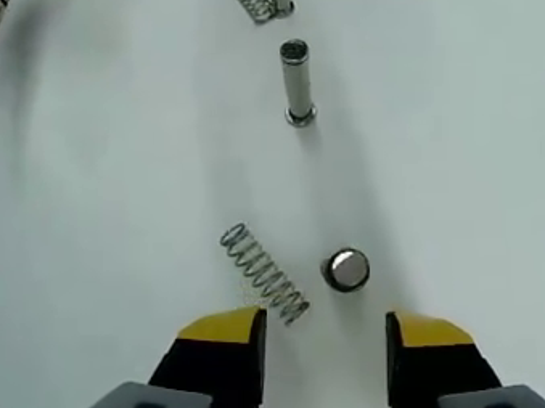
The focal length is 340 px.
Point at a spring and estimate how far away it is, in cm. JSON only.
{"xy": [278, 291], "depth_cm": 15.5}
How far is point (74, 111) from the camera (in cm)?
18.5
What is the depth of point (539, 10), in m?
0.221
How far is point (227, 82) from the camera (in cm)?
19.0
